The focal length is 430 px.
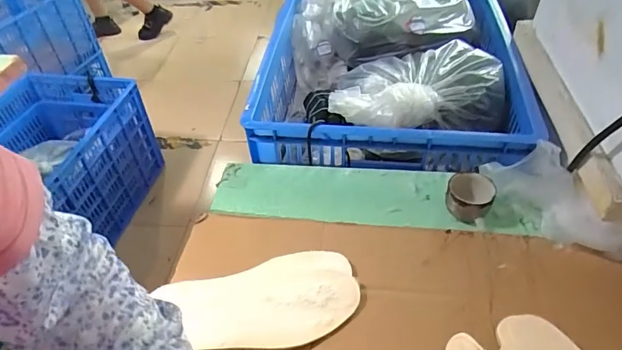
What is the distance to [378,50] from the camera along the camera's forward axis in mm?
891

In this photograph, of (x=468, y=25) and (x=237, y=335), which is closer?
(x=237, y=335)

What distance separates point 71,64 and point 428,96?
1.59m

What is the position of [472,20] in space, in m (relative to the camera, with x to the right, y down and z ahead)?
(0.355, -0.340, 0.942)

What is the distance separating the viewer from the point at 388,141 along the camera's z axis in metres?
0.66

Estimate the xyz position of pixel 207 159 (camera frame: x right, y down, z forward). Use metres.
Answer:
(-0.431, -0.065, 1.777)

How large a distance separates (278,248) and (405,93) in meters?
0.33

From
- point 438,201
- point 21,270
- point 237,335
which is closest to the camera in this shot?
point 21,270

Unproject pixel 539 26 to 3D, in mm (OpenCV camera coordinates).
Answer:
(405, -263, 760)

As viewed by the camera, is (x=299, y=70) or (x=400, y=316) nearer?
(x=400, y=316)

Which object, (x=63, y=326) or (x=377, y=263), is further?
(x=377, y=263)

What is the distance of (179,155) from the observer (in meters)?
1.77

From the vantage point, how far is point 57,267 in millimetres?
296

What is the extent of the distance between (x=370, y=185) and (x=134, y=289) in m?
0.39

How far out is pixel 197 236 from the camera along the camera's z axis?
1.971ft

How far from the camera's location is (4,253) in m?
0.25

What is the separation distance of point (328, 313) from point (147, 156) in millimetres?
1320

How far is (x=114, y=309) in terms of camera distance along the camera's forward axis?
33.0 centimetres

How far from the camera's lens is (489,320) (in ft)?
1.65

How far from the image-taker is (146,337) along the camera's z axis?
32.8 centimetres

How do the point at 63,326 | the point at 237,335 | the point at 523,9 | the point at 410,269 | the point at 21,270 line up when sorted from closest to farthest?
the point at 21,270
the point at 63,326
the point at 237,335
the point at 410,269
the point at 523,9

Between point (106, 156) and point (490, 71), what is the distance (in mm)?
1169

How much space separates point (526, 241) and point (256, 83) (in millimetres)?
491
